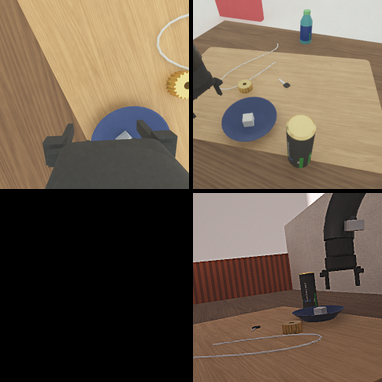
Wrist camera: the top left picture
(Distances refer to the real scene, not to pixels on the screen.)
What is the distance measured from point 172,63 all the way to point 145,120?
0.11 meters

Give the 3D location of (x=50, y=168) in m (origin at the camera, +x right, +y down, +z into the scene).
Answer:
(-0.093, 0.157, 0.246)

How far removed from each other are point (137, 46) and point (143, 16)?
0.151ft

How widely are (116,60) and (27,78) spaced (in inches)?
6.29

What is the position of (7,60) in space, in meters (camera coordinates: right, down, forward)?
(-0.148, -0.058, 0.197)

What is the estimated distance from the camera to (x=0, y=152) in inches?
9.22

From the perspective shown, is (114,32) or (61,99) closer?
(114,32)

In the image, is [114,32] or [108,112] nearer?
[114,32]

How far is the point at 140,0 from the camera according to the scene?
0.597ft

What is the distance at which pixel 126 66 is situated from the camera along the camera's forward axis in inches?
8.01

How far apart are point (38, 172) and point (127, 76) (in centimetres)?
27.1

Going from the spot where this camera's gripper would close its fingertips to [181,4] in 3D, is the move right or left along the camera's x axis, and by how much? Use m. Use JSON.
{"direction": "right", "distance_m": 0.126}

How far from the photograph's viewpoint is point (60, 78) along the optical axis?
0.20 m

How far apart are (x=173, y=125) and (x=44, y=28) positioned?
0.975ft

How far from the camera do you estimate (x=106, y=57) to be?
199 millimetres

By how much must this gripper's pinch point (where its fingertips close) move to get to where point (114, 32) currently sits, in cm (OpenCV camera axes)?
(2.1, -14.0, 5.5)

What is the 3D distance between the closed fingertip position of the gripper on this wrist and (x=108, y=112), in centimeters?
8.6

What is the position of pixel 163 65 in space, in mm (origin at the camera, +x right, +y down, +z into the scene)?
(123, -52, 205)

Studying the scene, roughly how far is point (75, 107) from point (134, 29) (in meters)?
0.17

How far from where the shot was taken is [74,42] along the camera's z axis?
0.19m

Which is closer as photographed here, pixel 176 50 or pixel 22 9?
pixel 22 9

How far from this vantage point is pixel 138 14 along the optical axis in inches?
7.33

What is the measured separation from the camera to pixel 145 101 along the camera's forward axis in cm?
21.8

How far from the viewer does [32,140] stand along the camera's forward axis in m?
0.23
